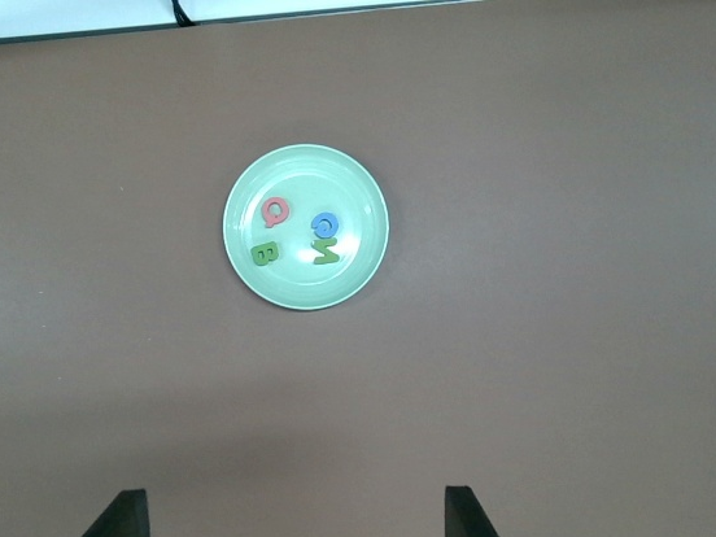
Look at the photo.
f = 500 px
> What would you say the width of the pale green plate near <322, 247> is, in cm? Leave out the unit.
19.8
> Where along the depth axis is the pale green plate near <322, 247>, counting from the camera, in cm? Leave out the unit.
61.5
